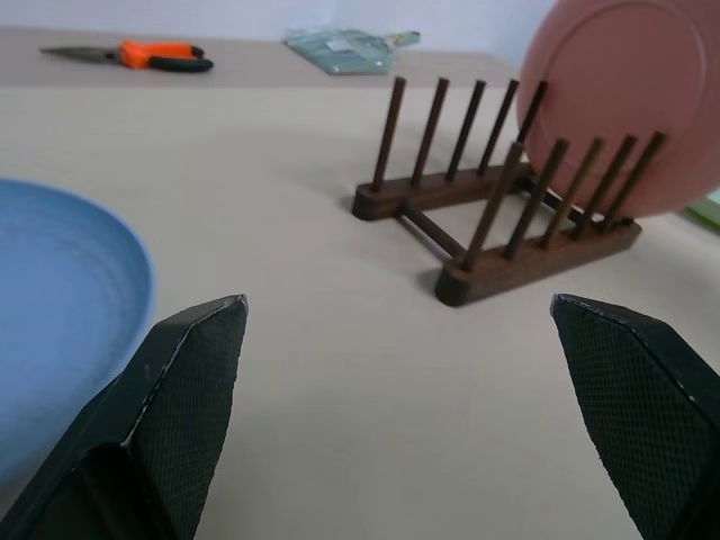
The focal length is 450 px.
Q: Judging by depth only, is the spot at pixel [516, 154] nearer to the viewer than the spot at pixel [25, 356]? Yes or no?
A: no
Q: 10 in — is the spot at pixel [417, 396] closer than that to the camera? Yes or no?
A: yes
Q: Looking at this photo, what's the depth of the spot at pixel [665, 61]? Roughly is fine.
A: The camera sees the spot at pixel [665, 61] at a depth of 11 in.
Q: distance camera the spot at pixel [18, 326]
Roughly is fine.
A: The spot at pixel [18, 326] appears at a camera distance of 7 in.
